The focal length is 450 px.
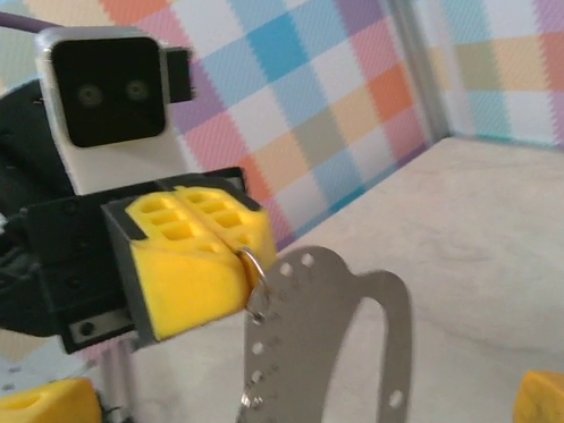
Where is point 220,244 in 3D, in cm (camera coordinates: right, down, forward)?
(-1.9, 1.0, 14.1)

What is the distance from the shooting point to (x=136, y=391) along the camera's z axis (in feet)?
2.09

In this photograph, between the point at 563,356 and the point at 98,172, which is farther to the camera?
the point at 563,356

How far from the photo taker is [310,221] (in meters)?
0.87

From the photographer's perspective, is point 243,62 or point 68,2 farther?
point 243,62

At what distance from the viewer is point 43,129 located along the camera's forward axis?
0.772ft

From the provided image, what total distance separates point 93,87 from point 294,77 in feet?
2.13

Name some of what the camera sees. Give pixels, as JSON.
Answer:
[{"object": "grey perforated metal oval keyring", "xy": [286, 346]}]

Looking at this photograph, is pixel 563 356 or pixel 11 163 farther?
pixel 563 356

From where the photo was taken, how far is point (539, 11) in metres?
0.61

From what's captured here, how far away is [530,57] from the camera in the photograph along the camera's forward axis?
2.177 ft

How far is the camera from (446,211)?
2.175 ft

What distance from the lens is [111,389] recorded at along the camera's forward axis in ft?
2.19

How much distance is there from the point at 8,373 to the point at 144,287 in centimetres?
38.2

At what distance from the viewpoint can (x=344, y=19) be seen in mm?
801

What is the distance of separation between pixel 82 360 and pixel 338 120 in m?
0.62

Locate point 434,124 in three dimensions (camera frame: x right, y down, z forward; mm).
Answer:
(312, -179, 911)

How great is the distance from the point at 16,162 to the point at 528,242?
532mm
